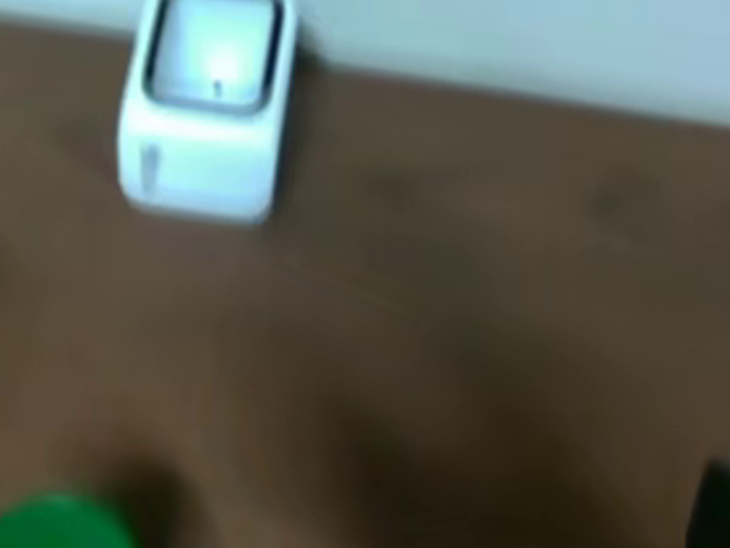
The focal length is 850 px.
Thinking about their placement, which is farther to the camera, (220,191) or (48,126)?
(48,126)

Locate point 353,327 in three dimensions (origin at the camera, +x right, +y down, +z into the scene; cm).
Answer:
(-0.8, 2.8, 46.1)

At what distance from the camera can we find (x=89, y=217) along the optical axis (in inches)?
18.63

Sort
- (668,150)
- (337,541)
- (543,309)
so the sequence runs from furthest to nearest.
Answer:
(668,150)
(543,309)
(337,541)

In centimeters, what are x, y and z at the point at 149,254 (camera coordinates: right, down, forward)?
(-12.2, -1.1, 46.6)

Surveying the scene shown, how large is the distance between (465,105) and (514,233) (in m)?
0.107

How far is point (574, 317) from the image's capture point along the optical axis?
0.488 meters

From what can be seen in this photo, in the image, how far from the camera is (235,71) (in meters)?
0.460

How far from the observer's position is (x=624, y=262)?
51.7cm

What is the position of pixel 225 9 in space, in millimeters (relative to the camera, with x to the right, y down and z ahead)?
(-80, -152, 471)

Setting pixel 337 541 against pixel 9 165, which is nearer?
pixel 337 541

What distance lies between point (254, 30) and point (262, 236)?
11.7 centimetres

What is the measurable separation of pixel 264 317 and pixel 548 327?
0.155 metres

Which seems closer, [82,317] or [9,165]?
[82,317]

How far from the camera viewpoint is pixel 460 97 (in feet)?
1.889

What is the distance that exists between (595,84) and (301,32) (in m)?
0.201

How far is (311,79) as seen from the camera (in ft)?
1.853

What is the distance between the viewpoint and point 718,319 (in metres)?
0.504

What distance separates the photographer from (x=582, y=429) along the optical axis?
0.450m

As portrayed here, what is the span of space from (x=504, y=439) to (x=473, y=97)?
0.244 m

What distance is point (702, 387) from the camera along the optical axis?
47.5 cm

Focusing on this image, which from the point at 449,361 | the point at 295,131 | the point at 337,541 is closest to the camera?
the point at 337,541

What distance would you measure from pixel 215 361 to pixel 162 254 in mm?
74
